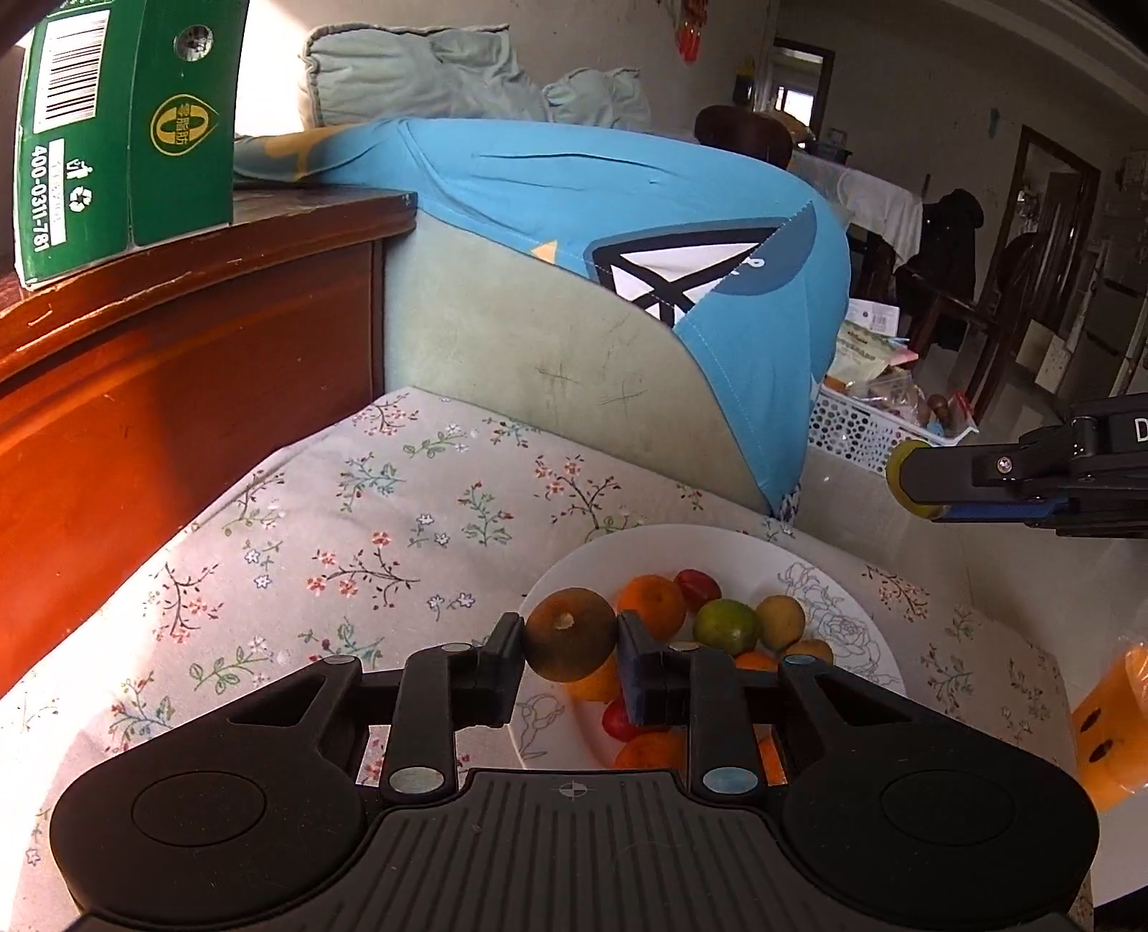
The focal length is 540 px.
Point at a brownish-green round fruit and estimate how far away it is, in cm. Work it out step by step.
Location: (572, 629)
Edges: (571, 588), (571, 682)
Span in the image = 682 − 588 = 94 px
Physical span ≈ 2.4 cm
Depth = focal length × physical span / span in the image = 540 × 2.4 / 94 = 13.8 cm
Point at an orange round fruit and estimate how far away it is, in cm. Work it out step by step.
Location: (655, 596)
Edges: (627, 583), (682, 623)
Span in the image = √((682 − 627)² + (623 − 583)²) = 68 px
Physical span ≈ 3.3 cm
Depth = focal length × physical span / span in the image = 540 × 3.3 / 68 = 26.2 cm
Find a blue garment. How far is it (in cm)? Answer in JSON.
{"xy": [611, 205], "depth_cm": 28.6}
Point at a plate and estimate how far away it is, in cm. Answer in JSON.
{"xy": [556, 733], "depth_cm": 20.4}
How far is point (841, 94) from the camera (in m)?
3.10
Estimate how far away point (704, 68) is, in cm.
168.2
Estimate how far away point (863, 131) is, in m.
3.17
